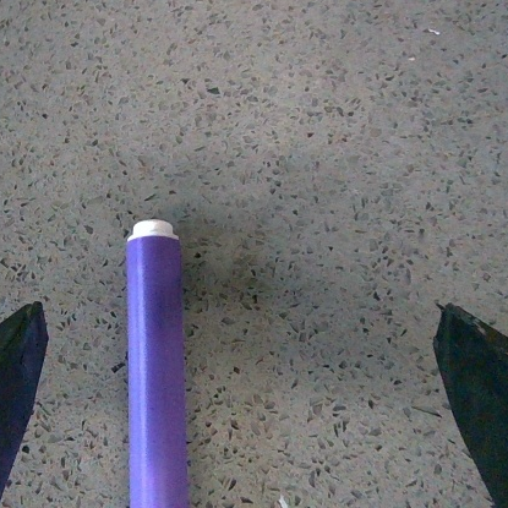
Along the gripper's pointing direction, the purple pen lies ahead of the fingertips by 0.024 metres.
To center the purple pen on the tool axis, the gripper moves 0.019 metres to the left and 0.023 metres down.
